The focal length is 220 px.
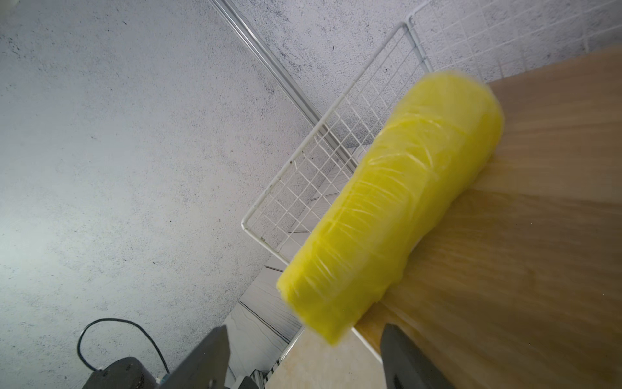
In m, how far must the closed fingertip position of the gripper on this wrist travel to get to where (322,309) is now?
0.010

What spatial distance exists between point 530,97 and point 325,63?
16.79 inches

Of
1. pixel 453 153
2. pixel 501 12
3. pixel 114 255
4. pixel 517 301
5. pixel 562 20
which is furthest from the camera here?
pixel 114 255

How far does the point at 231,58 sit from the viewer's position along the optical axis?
0.559 meters

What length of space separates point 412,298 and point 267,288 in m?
0.649

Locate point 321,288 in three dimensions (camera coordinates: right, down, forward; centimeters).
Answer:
(0.7, 3.5, 9.9)

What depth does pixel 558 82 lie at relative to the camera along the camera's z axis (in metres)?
0.124

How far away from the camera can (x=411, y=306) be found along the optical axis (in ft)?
0.346

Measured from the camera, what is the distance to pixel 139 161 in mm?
518

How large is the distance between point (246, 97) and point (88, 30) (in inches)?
12.79

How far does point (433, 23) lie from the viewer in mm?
289

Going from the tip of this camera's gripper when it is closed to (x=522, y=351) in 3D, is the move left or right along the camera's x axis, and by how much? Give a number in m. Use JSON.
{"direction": "right", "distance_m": 0.072}

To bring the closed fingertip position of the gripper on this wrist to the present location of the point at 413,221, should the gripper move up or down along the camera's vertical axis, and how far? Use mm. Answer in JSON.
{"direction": "up", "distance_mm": 44}

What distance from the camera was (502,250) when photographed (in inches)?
3.69

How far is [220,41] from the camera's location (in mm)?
544

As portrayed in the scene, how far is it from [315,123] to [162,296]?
2.036 ft

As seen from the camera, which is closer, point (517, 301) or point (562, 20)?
point (517, 301)

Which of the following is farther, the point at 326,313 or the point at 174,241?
the point at 174,241

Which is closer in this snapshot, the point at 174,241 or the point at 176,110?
the point at 176,110

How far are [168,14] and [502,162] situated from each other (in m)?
0.686

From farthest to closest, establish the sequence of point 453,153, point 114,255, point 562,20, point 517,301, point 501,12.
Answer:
point 114,255 → point 501,12 → point 562,20 → point 453,153 → point 517,301

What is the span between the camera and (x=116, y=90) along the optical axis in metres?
0.483

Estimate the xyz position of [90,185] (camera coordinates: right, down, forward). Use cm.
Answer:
(-48.7, -4.4, 49.0)

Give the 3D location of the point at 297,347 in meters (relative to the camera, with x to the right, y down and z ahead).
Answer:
(-0.030, 0.412, 0.689)

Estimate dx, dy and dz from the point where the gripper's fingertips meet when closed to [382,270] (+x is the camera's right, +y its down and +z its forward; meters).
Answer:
(0.035, -0.023, 0.007)

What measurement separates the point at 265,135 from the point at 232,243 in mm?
306

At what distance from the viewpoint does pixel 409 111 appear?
0.368 feet
